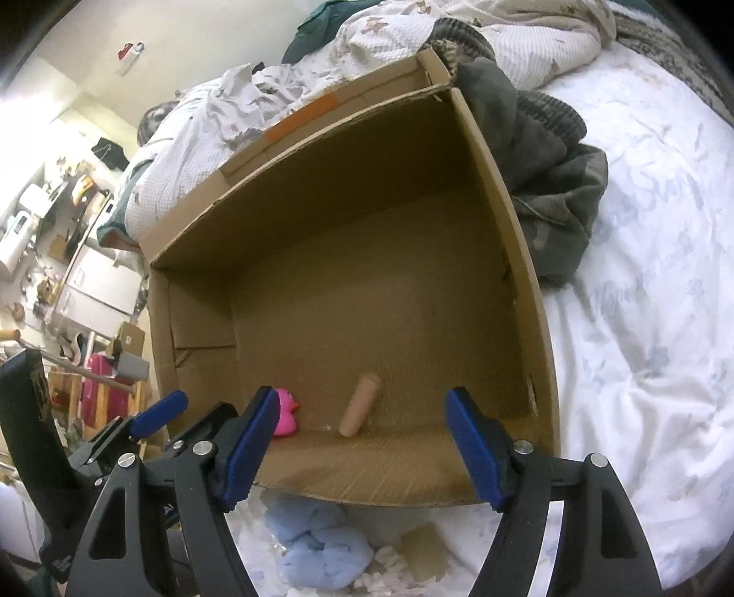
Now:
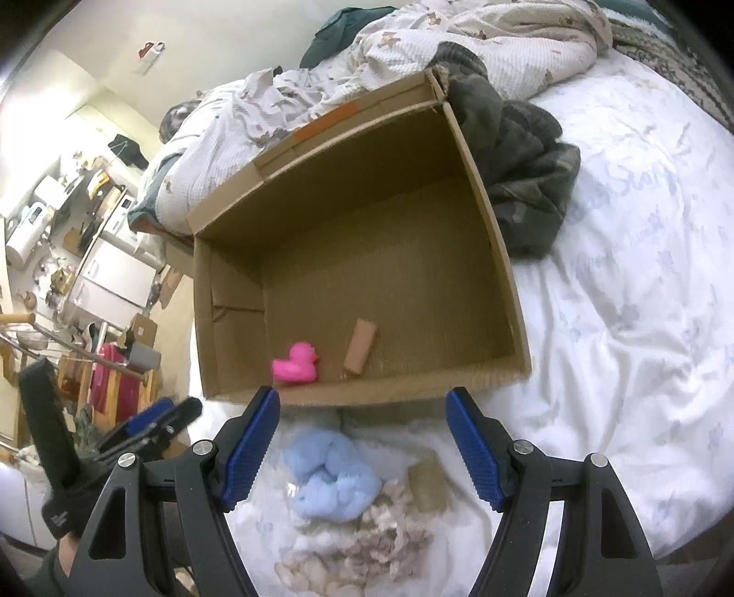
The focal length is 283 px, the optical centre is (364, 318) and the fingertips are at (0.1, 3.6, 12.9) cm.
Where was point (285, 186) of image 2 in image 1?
[254, 196]
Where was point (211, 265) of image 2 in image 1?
[169, 299]
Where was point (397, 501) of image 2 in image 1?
[390, 569]
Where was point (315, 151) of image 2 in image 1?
[287, 153]
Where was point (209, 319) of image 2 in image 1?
[171, 365]
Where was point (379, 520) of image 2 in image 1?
[372, 589]
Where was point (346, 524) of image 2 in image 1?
[336, 590]
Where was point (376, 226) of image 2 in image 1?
[365, 248]
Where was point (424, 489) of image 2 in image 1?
[420, 558]
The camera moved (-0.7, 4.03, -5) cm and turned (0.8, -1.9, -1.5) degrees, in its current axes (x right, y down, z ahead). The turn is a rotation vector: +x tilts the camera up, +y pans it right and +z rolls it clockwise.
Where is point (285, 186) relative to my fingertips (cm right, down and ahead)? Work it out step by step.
In image 1: (254, 196)
Lens distortion: too large to triangulate
Estimated depth ≈ 22.5 cm
Right of the camera ≈ -7.1 cm
Down from the camera ≈ -11.8 cm
Offset = (right, down, depth) − fingertips = (-7.1, -11.8, 22.5) − (0.1, 3.6, 12.9) = (-7.2, -15.4, 9.6) cm
Between the fingers? no
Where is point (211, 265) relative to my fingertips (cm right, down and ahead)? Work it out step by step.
In image 1: (169, 299)
Lens distortion: too large to triangulate
Estimated depth ≈ 28.4 cm
Right of the camera ≈ -17.4 cm
Down from the camera ≈ -6.0 cm
Offset = (right, down, depth) − fingertips = (-17.4, -6.0, 28.4) − (0.1, 3.6, 12.9) = (-17.5, -9.6, 15.5) cm
Between the fingers? no
